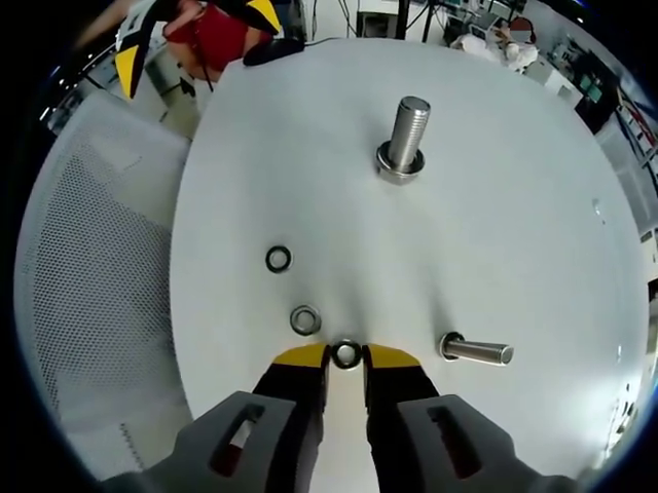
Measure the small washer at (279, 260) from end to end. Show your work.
Physical size ≈ 1.8 cm
Endpoints: (279, 245), (279, 272)
Apparent size = 272 − 245 = 27 px
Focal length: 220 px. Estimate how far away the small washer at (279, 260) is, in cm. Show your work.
Depth = focal length × physical size / apparent size = 220 × 1.8 / 27 = 14.7 cm
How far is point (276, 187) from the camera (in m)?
0.162
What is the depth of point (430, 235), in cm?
14.4
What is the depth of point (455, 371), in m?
0.113
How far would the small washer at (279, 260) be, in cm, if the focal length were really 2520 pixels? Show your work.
Depth = focal length × physical size / apparent size = 2520 × 1.8 / 27 = 168.0 cm
